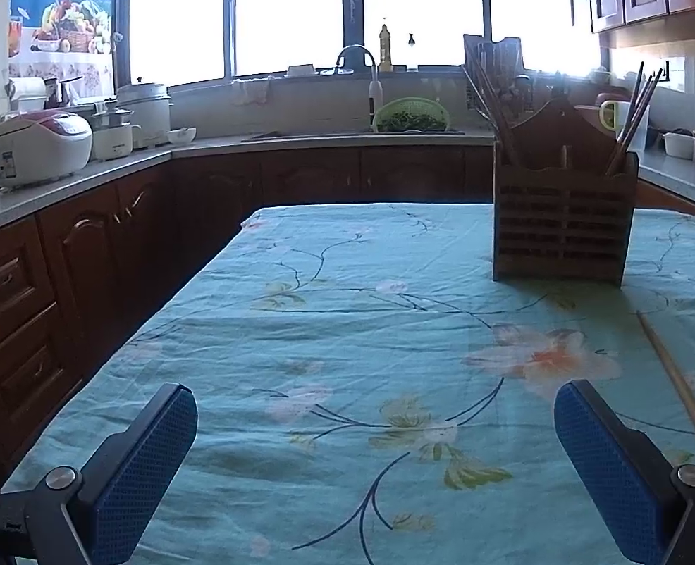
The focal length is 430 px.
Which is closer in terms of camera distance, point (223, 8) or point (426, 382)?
point (426, 382)

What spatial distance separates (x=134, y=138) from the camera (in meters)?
1.71

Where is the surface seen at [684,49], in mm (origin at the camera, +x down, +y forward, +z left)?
(-912, 1143, -1326)

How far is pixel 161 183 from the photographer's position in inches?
60.01

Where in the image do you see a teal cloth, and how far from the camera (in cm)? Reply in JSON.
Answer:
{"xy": [342, 483], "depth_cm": 21.6}

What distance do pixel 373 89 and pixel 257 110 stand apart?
0.57m

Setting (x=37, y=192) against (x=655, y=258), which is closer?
(x=655, y=258)

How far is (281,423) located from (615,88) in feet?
7.19

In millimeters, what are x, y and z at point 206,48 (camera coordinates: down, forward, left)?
(-1189, 1928, 745)

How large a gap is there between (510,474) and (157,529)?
0.19 m

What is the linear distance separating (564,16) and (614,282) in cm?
193.6

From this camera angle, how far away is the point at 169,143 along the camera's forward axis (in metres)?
1.80

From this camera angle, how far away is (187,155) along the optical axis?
156.3cm

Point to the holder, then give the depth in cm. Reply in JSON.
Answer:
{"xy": [564, 219], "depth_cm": 40.4}

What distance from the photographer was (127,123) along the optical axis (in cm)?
156.3

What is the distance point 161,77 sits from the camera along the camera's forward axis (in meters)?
2.01

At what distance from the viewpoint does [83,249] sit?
3.694 ft

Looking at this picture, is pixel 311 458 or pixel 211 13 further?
pixel 211 13

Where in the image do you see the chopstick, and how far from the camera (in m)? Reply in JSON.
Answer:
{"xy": [687, 399], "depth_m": 0.214}

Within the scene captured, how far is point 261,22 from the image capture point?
1.85 m
